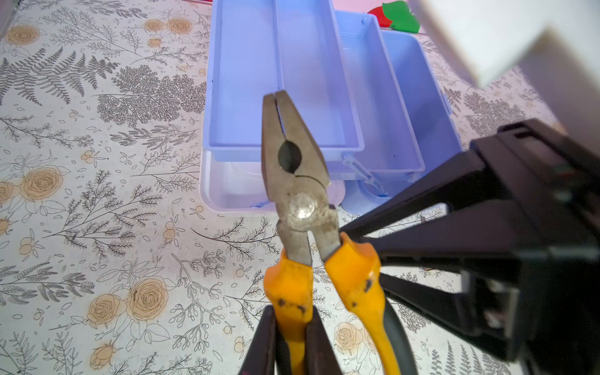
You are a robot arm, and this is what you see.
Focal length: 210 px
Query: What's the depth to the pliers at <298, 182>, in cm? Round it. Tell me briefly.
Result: Its depth is about 8 cm.
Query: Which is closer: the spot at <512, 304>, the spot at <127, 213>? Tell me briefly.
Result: I'd say the spot at <512, 304>.
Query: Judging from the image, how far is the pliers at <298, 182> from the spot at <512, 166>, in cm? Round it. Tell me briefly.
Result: They're about 8 cm apart.
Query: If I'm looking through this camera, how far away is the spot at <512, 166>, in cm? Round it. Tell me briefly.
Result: Around 8 cm.
